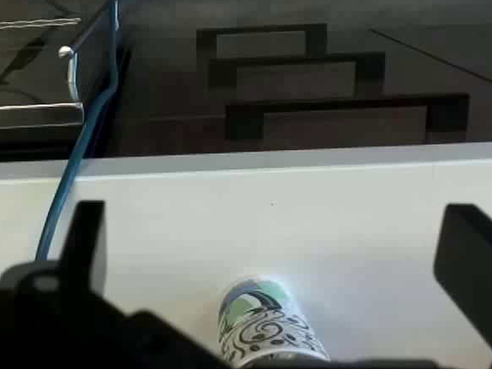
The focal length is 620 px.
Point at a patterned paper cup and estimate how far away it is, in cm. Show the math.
Location: (267, 328)
Endpoints: (218, 324), (305, 317)
Apparent size = √((305 - 218)² + (324 - 317)²) = 87 px
Real size ≈ 6.1 cm
Depth = focal length · real size / apparent size = 620 · 6.1 / 87 = 43.5 cm
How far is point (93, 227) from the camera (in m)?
0.142
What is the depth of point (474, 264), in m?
0.143
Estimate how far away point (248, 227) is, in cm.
47.0
